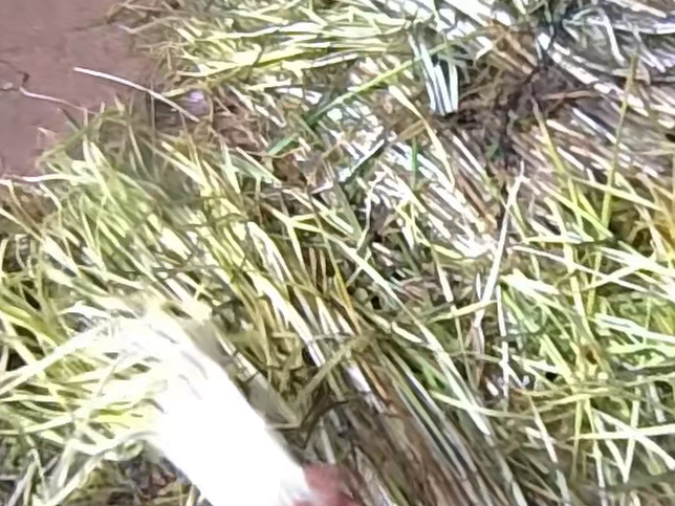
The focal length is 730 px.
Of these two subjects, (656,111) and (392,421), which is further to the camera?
(656,111)

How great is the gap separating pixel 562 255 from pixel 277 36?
466 millimetres

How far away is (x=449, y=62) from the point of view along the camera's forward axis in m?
0.82

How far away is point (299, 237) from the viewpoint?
806mm

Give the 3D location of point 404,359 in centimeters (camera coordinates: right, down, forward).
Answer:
(6.1, 9.7, 70.9)

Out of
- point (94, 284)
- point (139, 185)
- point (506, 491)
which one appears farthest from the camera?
point (139, 185)

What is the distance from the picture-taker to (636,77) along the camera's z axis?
2.491 ft

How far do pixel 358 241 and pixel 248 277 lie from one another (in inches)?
5.29

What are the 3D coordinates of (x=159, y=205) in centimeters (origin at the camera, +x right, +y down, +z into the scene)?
(-20.1, -5.4, 81.0)

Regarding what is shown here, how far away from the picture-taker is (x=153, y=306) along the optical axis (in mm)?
692

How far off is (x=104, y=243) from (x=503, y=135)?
447 millimetres

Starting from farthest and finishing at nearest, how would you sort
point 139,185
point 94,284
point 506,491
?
point 139,185, point 94,284, point 506,491

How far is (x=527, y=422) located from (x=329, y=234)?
28.2cm

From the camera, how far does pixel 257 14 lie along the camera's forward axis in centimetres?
98.4

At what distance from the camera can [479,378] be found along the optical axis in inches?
26.86

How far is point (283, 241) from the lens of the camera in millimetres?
791

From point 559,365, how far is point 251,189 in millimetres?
383

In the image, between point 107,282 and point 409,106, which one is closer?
point 107,282

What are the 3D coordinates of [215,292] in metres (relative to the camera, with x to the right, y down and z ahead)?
(-0.121, 0.037, 0.721)

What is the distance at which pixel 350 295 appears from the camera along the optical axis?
2.500ft

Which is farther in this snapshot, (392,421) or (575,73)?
(575,73)

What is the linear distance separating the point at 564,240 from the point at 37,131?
621 mm

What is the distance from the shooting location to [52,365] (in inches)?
26.38
